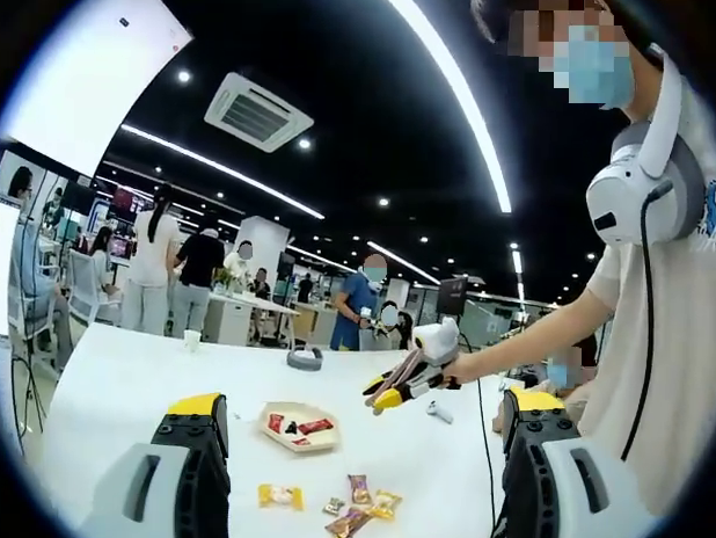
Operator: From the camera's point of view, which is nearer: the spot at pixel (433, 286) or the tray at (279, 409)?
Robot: tray at (279, 409)
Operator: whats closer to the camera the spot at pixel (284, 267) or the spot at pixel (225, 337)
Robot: spot at pixel (225, 337)
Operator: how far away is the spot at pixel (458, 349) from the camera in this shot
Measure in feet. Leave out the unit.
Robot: 1.3
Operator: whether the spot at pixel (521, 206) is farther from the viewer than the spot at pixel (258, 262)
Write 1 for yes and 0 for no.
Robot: 0
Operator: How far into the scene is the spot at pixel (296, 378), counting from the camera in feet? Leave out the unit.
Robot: 2.8
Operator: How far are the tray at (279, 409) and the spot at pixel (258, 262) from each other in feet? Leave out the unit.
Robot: 18.1
